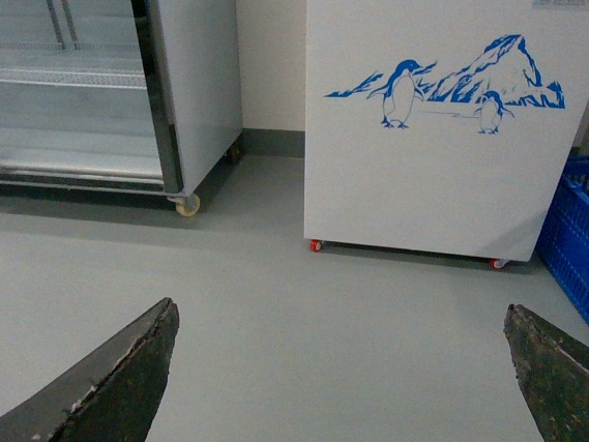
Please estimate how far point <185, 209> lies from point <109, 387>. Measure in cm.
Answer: Around 106 centimeters
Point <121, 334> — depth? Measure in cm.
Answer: Around 8 centimeters
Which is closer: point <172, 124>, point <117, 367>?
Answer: Point <117, 367>
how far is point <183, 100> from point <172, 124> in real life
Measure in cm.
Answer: Around 7 centimeters
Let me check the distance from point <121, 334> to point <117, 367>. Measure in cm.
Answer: Around 1 centimeter
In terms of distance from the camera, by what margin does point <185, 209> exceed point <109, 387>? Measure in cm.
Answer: Around 103 centimeters
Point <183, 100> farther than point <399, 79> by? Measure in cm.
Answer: Around 18 centimeters
